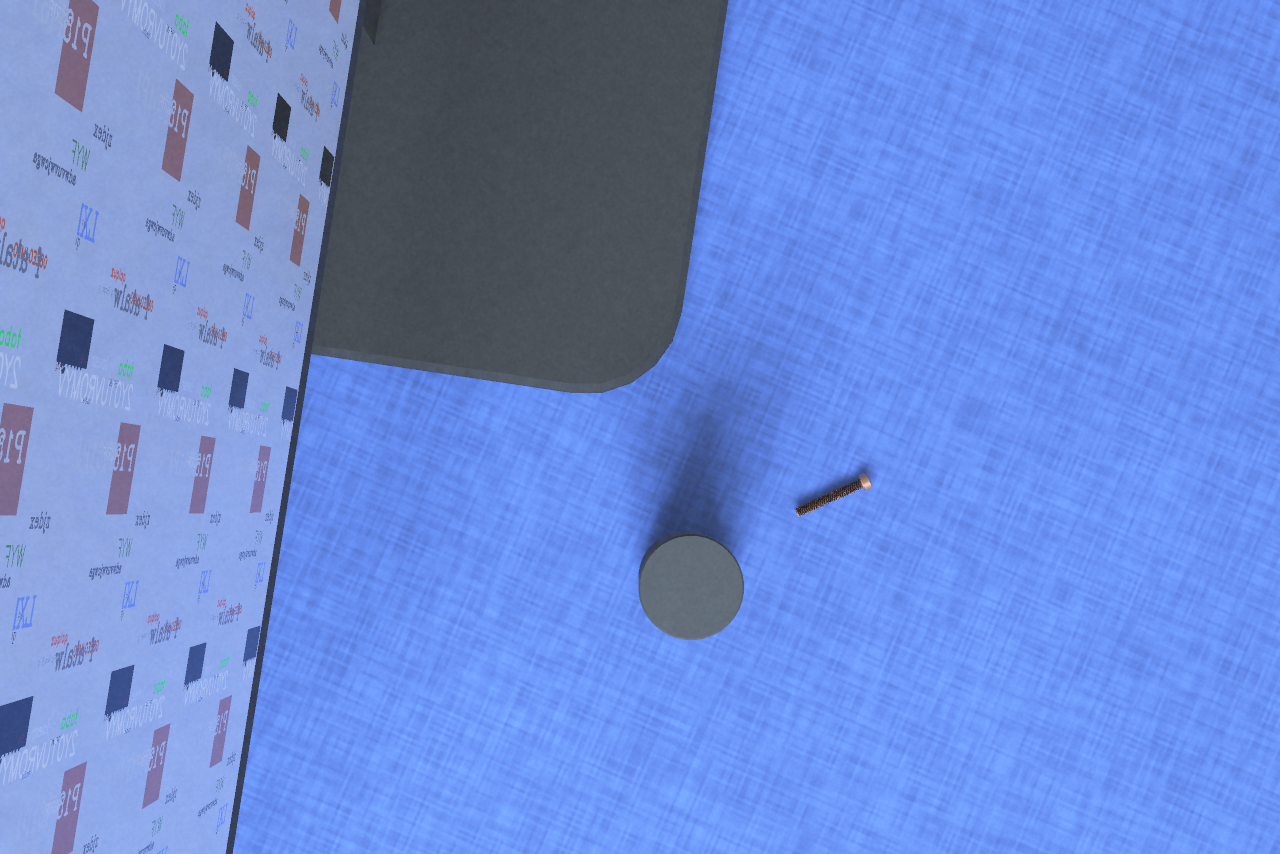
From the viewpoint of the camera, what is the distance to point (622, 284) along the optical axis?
0.50 metres

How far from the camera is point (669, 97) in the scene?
50.1cm

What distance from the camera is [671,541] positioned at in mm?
445

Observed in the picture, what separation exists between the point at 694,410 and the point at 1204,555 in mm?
141

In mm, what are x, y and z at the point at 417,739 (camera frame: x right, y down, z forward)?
(-59, 83, 504)

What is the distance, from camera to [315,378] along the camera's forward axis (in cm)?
50.8

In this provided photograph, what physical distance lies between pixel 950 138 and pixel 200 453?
25.4cm

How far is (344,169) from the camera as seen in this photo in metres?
0.50

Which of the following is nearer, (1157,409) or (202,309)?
(202,309)

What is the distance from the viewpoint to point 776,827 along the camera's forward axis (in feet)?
1.65

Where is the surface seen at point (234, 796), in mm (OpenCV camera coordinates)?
(-87, 80, 410)

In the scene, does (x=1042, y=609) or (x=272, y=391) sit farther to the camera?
(x=1042, y=609)

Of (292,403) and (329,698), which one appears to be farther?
(329,698)

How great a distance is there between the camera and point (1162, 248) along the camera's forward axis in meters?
0.51

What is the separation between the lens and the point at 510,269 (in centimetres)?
50.0

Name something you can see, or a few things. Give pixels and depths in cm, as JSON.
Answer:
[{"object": "bolt", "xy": [835, 495], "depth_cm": 50.4}]

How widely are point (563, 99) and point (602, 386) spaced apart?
7.6 cm

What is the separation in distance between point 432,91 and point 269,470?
146 mm
